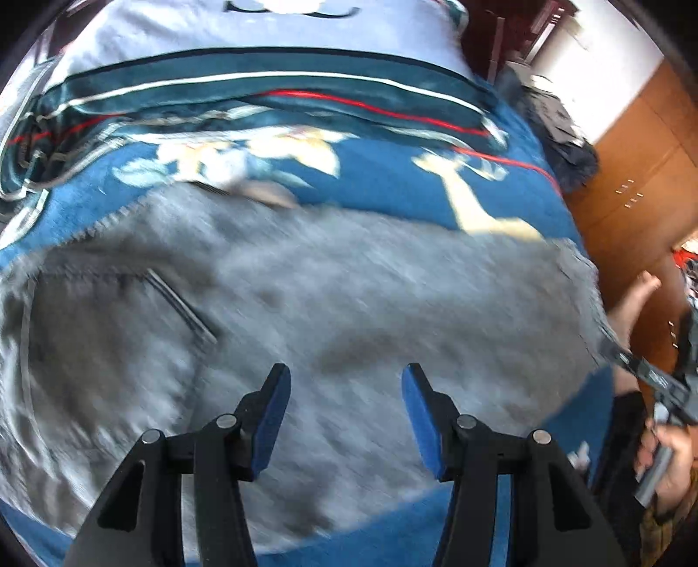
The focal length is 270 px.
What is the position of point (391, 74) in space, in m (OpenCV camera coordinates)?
(0.053, -0.254, 0.220)

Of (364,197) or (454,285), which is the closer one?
(454,285)

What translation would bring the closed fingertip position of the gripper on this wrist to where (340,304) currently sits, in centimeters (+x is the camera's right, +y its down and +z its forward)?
(-0.2, -3.2, 2.4)

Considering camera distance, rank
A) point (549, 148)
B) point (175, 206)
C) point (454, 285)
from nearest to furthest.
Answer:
point (175, 206) → point (454, 285) → point (549, 148)

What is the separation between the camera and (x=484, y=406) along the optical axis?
0.156m

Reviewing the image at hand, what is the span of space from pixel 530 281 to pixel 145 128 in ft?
1.311

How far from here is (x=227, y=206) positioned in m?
0.155

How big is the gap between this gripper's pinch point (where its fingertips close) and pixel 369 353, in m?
0.026

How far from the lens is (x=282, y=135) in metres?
0.212

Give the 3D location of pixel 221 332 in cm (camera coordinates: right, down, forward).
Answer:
(-6.5, 1.7, 13.0)

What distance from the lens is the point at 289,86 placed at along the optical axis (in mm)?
213

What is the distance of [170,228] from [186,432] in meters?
0.123

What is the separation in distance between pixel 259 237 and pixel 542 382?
0.245 m

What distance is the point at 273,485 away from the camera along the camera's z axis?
0.358ft

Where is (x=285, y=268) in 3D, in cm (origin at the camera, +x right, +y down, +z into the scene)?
(-3.4, -1.8, 15.4)

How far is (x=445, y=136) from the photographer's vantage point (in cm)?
25.8

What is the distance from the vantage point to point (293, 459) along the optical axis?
0.123 metres

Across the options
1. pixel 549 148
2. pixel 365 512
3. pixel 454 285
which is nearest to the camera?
pixel 365 512

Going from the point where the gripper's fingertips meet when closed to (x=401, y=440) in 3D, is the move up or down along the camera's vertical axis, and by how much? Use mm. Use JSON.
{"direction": "down", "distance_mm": 48}

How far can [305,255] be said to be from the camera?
0.159 metres

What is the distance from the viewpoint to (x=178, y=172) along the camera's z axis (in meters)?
0.177

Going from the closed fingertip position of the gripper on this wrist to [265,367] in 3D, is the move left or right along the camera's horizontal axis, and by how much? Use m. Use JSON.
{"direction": "left", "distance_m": 0.042}

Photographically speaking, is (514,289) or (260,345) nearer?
(260,345)

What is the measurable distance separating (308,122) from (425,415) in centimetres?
26.0

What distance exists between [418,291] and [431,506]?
14.5 cm

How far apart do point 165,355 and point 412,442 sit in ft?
0.481

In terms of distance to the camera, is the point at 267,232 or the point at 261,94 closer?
the point at 267,232
